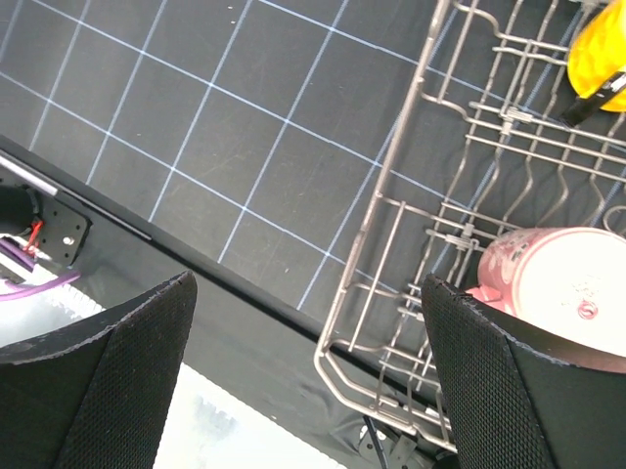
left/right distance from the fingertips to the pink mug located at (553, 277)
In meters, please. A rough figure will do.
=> Right by 0.16 meters.
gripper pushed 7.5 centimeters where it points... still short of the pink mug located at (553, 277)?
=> No.
